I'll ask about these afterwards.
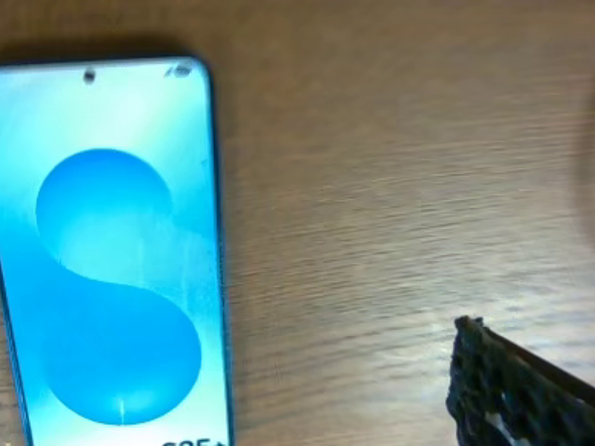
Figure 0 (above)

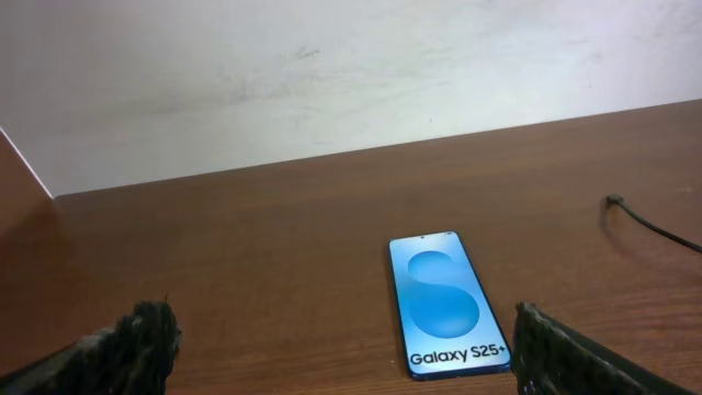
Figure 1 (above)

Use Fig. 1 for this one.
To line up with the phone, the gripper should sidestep right.
